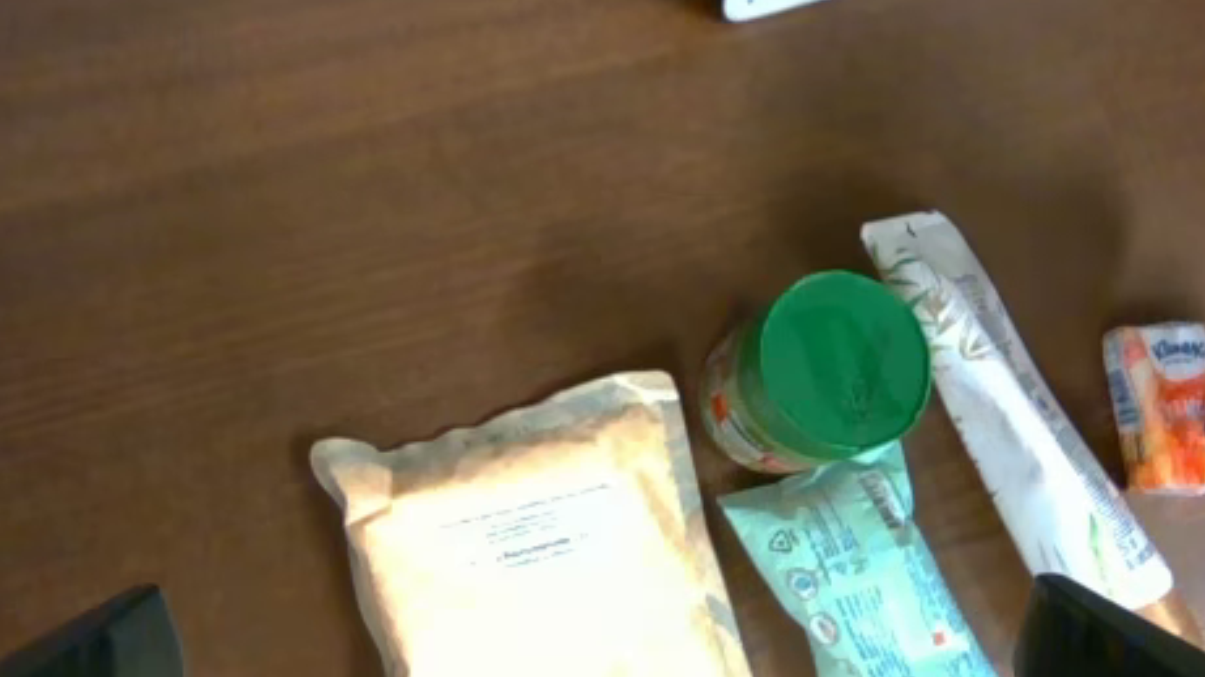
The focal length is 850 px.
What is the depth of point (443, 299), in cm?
37.2
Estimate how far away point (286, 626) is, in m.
0.328
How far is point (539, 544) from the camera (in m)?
0.329
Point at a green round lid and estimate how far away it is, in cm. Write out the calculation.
Position in the image: (842, 341)
Opposite edges: (842, 273), (842, 456)
Size in pixels = 456 - 273 = 183 px
Actual size ≈ 6.6 cm
Distance from the camera = focal length × actual size / size in pixels = 850 × 6.6 / 183 = 30.7 cm
